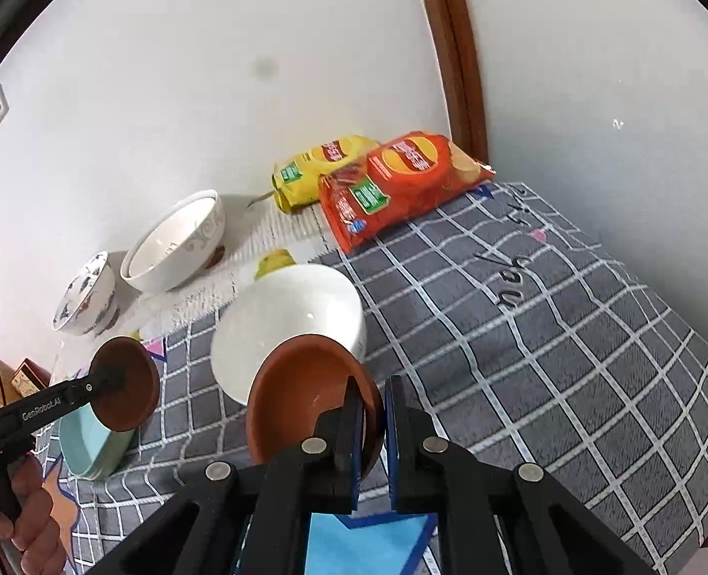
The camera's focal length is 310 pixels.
farther of point 131,262 and point 519,302: point 131,262
the checked cloth at 544,356 camera depth (mm): 196
point 360,446 to the checked cloth at 544,356 dist (mm): 183
point 131,262 to point 572,82 straight line (mm): 689
far object point 558,344 vs point 513,99: point 513,99
